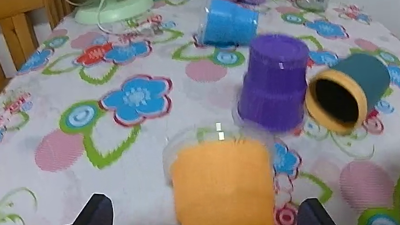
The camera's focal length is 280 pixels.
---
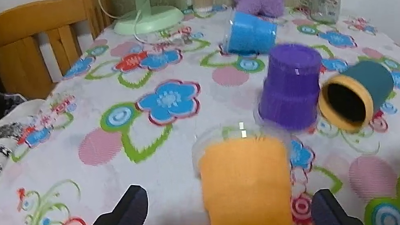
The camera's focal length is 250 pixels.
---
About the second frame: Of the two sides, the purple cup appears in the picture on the right.
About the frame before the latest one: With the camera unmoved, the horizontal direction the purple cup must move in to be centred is left.
